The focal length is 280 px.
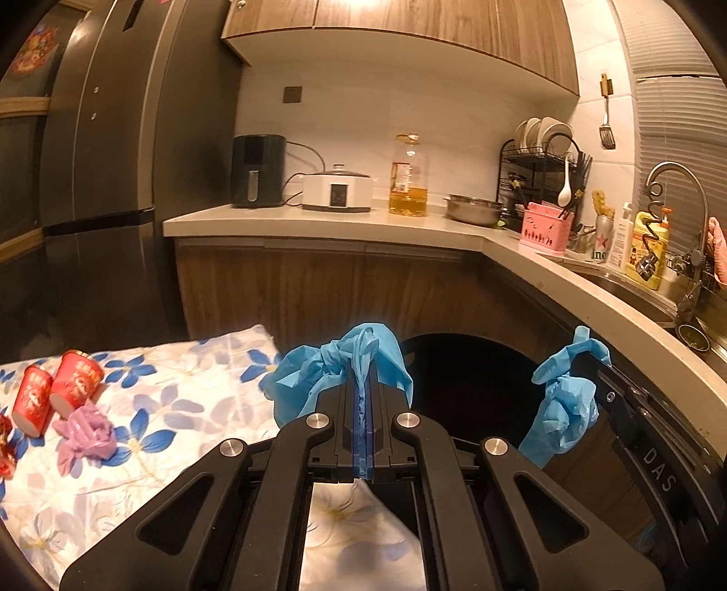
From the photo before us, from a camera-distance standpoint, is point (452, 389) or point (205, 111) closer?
point (452, 389)

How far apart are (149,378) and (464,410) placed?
0.480 m

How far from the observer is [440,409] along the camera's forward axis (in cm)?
40.0

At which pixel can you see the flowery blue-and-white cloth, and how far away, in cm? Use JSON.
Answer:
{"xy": [182, 409], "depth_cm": 28.0}

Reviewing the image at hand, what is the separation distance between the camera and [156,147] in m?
0.566

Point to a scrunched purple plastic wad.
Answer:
[87,432]

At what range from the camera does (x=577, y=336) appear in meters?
0.141

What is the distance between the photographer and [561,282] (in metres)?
0.410

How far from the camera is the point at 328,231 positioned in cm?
74.2

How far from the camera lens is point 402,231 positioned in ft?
2.454

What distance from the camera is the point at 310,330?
0.867 meters

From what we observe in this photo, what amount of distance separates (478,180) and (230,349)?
130.4 centimetres

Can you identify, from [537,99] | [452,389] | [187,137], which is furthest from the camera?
[537,99]

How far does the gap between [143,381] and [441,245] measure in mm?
760

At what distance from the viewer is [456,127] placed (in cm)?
111.6

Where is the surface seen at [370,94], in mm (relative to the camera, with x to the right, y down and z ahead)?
(44, -934, 1049)

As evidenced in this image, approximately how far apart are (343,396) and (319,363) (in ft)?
0.108

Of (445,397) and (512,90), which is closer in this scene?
(445,397)

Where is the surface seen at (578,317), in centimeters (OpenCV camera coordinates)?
(35.8, 3.3, 36.1)
